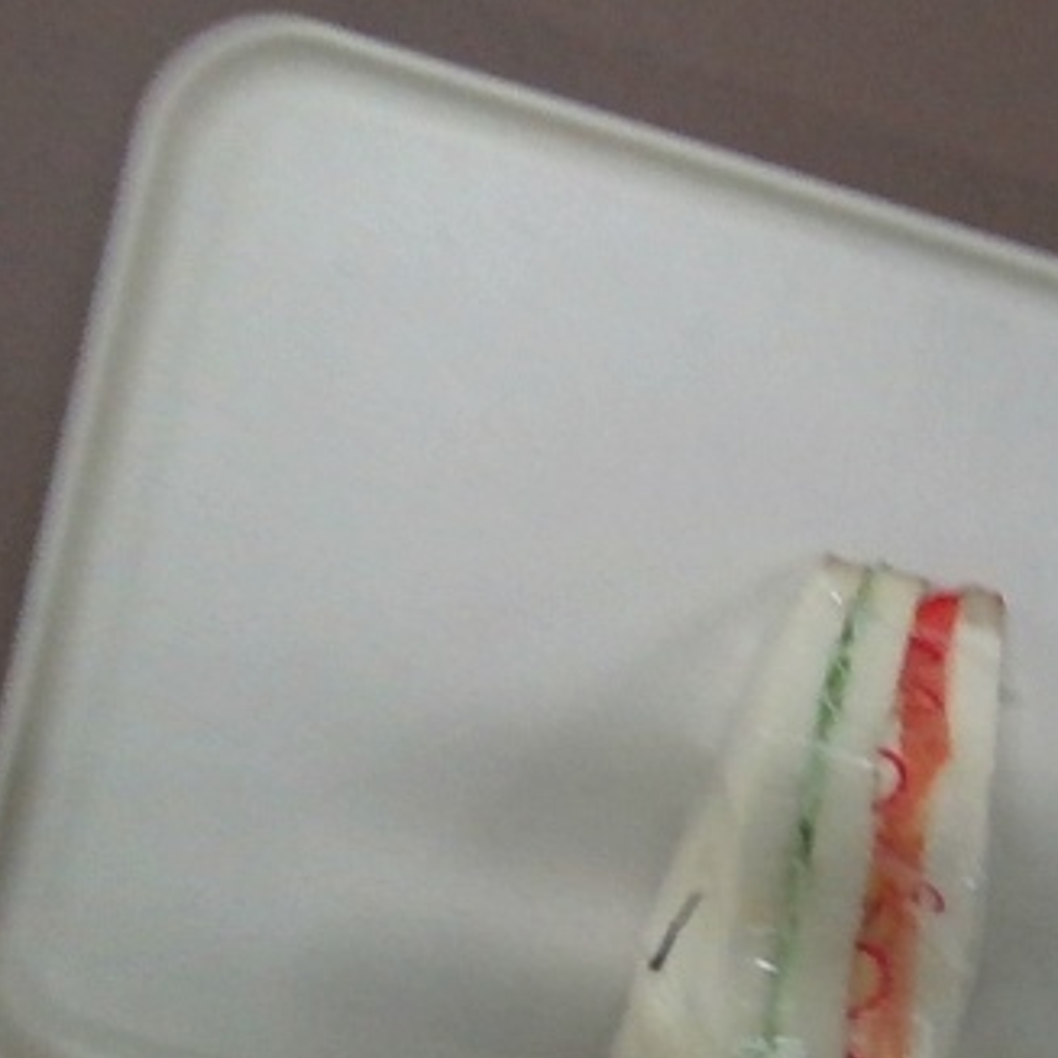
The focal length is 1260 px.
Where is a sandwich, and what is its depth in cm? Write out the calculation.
Location: (823, 901)
Endpoints: (676, 856), (982, 923)
Apparent size = √((982 - 676)² + (923 - 856)²) = 313 px
Physical size ≈ 6.4 cm
Depth = focal length × physical size / apparent size = 1260 × 6.4 / 313 = 25.8 cm
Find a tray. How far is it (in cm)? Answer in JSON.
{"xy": [363, 473], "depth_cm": 29.7}
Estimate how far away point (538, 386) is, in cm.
29.4
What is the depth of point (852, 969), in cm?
24.5
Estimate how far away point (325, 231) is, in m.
0.289
